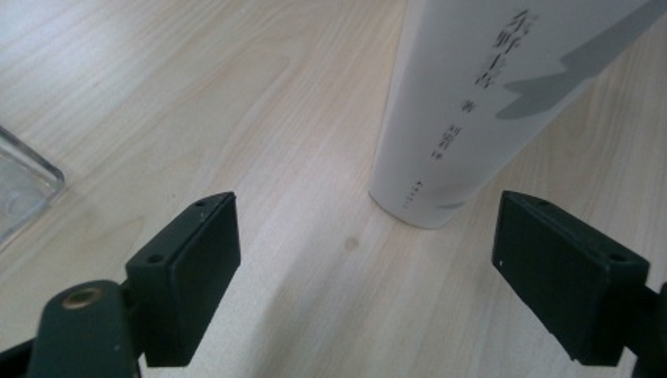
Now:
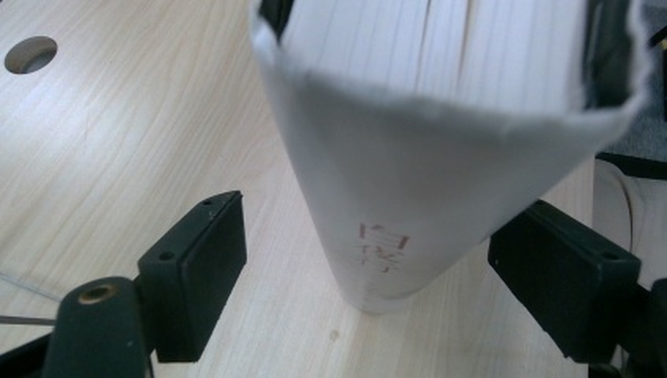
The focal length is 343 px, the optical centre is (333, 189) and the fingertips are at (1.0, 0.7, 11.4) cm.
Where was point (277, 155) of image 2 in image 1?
[312, 24]
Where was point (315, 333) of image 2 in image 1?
[325, 235]
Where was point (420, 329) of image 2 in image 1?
[474, 256]
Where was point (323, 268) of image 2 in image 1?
[351, 158]
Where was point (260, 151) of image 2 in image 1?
[290, 17]
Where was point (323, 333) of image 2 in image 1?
[336, 238]
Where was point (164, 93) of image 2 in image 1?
out of view
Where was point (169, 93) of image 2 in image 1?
out of view
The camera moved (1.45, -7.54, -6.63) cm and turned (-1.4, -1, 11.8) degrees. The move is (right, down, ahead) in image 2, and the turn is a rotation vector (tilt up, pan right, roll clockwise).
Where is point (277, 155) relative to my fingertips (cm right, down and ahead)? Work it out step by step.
In image 1: (312, 24)
Lens distortion: small
With the camera's turn undone = (312, 24) rotated by (1.4, 1, -11.8) degrees = (283, 21)
Parallax in y = 21 - 155 = -134 px
Pixels from centre = 21 - 189 = -168 px
Depth = (focal length * move down - pixels from centre * move ahead) / parallax = (343 * (-7.54) - (-168) * (-6.63)) / (-134) = (-2586.22 - 1113.84) / (-134) = -3700.06 / (-134) = 27.6 cm
Right of the camera = (x - centre x) * depth / focal length = (277 - 333) * 27.6 / 343 = -4.5 cm
Down from the camera = (y - centre y) * depth / focal length = (155 - 189) * 27.6 / 343 = -2.7 cm
From the fingertips = (right, down, depth) - fingertips = (-4.5, -2.7, 27.6) - (1.0, 0.7, 11.4) = (-5.5, -3.4, 16.2) cm
Would the fingertips close on that exact spot? no
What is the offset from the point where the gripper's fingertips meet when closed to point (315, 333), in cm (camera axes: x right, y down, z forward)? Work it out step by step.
In image 1: (325, 235)
Lens distortion: small
With the camera's turn undone = (325, 235) rotated by (1.4, 1, -11.8) degrees = (340, 227)
Parallax in y = 227 - 333 = -106 px
Pixels from centre = 227 - 189 = 38 px
Depth = (focal length * move down - pixels from centre * move ahead) / parallax = (343 * (-7.54) - 38 * (-6.63)) / (-106) = (-2586.22 - (-251.94)) / (-106) = -2334.28 / (-106) = 22.0 cm
Right of the camera = (x - centre x) * depth / focal length = (315 - 333) * 22.0 / 343 = -1.2 cm
Down from the camera = (y - centre y) * depth / focal length = (333 - 189) * 22.0 / 343 = 9.2 cm
From the fingertips = (right, down, depth) - fingertips = (-1.2, 9.2, 22.0) - (1.0, 0.7, 11.4) = (-2.2, 8.5, 10.6) cm
Would the fingertips close on that exact spot? no
